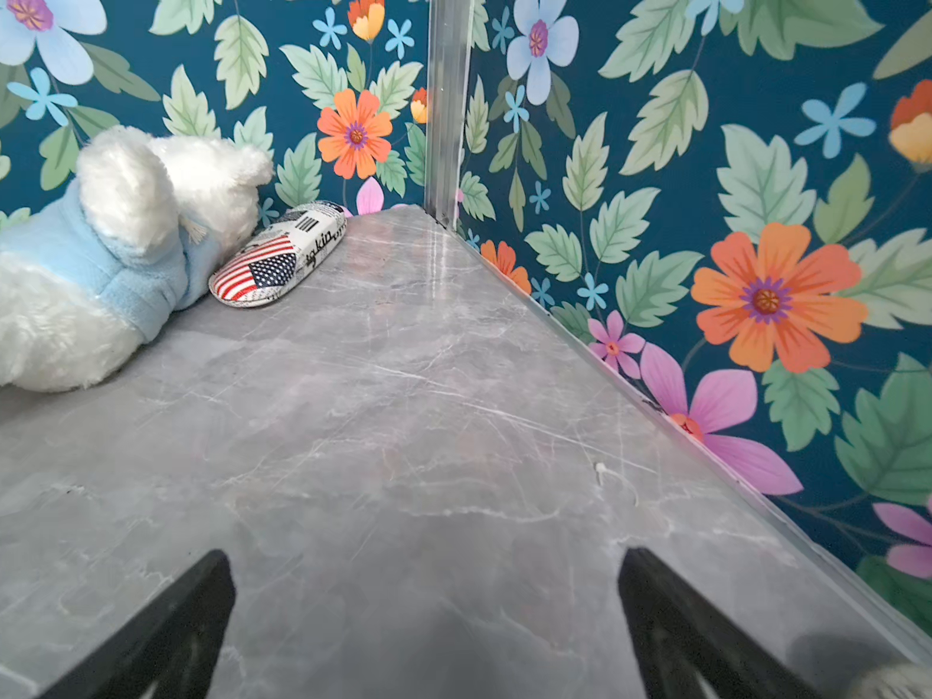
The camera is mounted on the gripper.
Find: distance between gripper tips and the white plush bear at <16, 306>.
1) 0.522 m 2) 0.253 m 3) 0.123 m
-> 2)
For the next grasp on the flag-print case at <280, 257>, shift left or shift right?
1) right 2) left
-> 2)
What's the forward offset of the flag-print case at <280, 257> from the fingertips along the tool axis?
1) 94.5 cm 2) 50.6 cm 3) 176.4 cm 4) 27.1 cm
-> 4)
